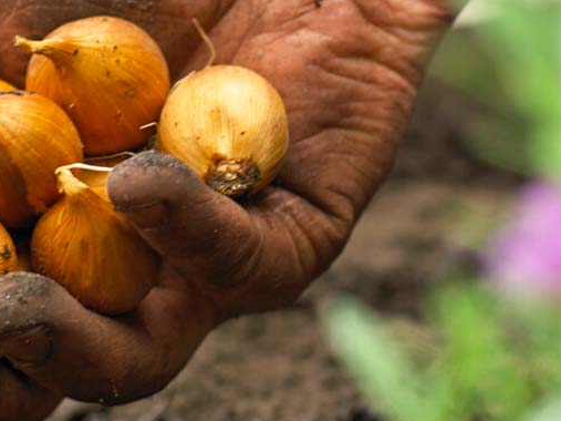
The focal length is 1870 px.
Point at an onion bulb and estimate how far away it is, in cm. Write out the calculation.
Location: (102, 80)
Endpoints: (19, 37), (153, 121)
Size in the image = √((153 - 19)² + (121 - 37)²) = 158 px
Physical size ≈ 3.5 cm
Distance from the camera = focal length · physical size / size in the image = 1870 · 3.5 / 158 = 41.4 cm
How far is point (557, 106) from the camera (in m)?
0.273
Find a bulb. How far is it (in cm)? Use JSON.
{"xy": [6, 151], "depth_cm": 39.3}
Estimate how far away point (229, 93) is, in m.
0.402
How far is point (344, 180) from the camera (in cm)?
44.9
